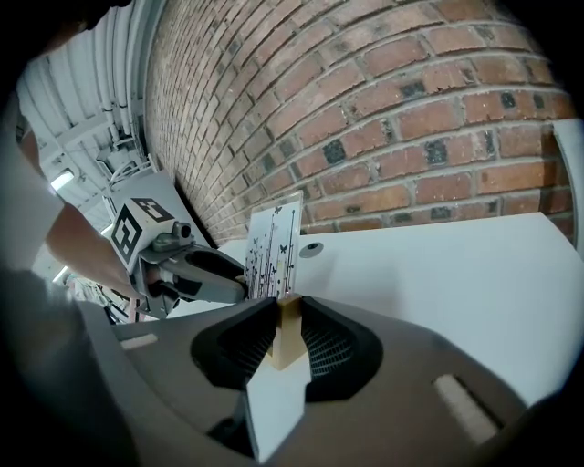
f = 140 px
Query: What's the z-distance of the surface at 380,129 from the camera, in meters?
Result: 0.177 m
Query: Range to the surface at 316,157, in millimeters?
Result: 276 mm
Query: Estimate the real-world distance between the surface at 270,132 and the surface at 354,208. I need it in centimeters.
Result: 27.4 cm
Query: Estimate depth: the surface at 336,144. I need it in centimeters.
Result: 23.7 cm
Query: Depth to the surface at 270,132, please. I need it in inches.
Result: 11.8 in
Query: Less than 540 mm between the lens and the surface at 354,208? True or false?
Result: true
